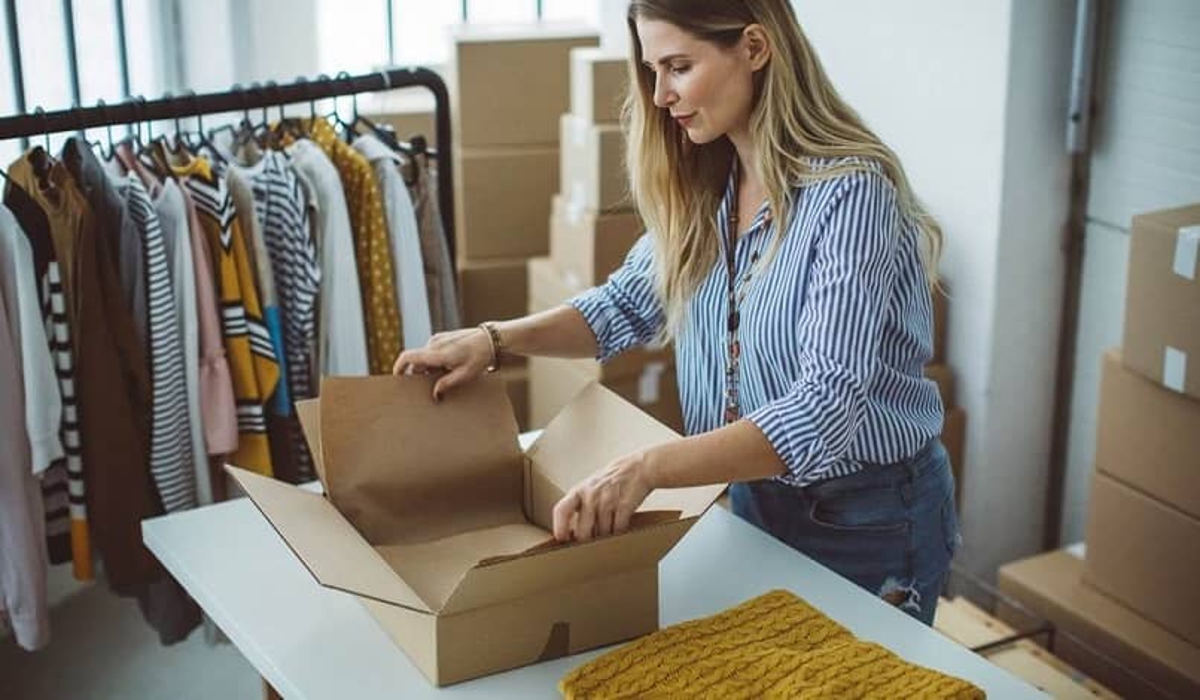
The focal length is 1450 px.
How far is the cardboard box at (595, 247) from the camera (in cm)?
320.5
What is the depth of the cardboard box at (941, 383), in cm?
317.8
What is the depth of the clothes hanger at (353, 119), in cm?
257.4
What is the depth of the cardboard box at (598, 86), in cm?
315.6
